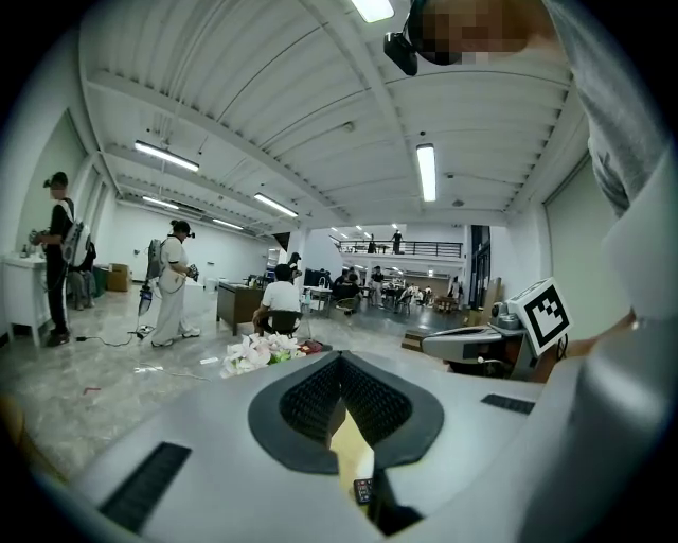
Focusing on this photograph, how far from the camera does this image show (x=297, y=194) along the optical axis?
342.7 centimetres

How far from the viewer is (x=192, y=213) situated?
3.962 meters

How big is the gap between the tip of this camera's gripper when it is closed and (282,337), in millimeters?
334

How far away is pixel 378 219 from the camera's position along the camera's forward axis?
3817mm

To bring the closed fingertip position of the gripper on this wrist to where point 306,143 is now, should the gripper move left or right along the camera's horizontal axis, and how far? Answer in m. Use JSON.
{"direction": "left", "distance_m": 0.436}

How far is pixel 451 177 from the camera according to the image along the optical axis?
1.979 metres

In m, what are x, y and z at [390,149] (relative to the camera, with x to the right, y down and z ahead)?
(0.716, -1.695, 1.779)

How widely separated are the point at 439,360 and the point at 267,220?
18.677 feet

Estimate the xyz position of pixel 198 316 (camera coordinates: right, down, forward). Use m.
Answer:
(-2.693, 0.817, 2.494)

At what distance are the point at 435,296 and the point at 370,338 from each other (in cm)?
254.0

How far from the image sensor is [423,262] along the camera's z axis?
4233 mm

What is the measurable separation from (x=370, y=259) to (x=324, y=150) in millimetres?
3320

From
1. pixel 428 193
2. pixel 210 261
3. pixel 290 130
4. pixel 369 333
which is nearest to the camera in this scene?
pixel 290 130

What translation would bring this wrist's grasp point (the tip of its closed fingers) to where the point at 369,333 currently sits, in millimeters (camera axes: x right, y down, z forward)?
(695, 1246, 3263)

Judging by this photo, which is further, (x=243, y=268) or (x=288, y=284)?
(x=243, y=268)

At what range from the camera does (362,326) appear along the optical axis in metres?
3.879

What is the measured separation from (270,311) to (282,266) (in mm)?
532

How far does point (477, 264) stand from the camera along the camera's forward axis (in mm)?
3544

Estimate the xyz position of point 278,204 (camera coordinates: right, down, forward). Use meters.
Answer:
(-1.307, -1.560, 3.264)

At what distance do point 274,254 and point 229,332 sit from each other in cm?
337.5

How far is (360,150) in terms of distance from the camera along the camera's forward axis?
74.59 inches

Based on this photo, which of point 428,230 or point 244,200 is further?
point 428,230

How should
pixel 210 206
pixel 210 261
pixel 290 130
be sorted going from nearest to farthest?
pixel 290 130, pixel 210 206, pixel 210 261

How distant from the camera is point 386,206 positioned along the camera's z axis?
3.424 meters

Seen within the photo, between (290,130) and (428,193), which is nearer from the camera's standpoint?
(290,130)

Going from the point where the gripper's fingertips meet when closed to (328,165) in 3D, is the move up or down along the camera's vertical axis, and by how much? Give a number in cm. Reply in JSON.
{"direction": "up", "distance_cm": 183.4}

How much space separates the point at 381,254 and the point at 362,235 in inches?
31.94
